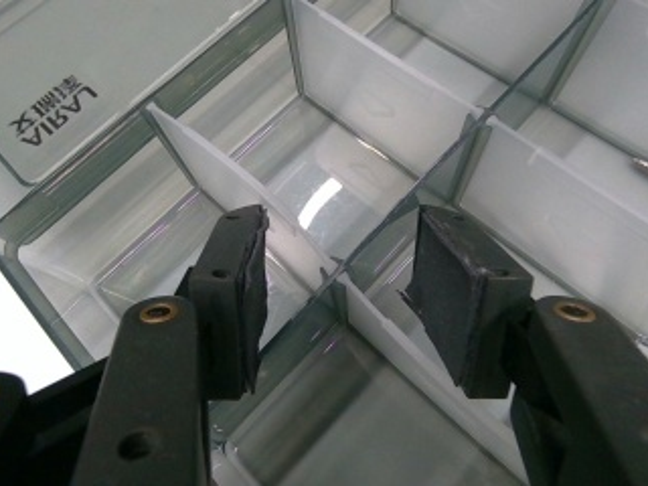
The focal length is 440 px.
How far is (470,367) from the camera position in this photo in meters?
0.078

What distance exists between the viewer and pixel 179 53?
16.6 cm

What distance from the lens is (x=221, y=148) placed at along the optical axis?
148mm

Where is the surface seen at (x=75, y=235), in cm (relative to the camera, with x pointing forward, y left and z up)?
(14.1, 8.1, 0.2)

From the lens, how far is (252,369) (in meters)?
0.078

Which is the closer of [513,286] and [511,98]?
[513,286]

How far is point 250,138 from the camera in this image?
14.9cm

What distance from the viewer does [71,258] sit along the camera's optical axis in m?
0.138

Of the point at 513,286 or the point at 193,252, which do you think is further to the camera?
the point at 193,252

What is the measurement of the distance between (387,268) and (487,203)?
0.032m

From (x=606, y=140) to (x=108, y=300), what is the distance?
0.529 feet

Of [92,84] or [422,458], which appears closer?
[422,458]

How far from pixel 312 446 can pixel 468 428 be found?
0.039m

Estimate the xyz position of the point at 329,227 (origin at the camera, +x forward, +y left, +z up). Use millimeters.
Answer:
(135, -1, 5)

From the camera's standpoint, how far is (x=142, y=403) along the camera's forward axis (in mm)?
51

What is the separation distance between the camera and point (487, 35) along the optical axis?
0.466 feet

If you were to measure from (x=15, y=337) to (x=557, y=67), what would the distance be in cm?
17.8
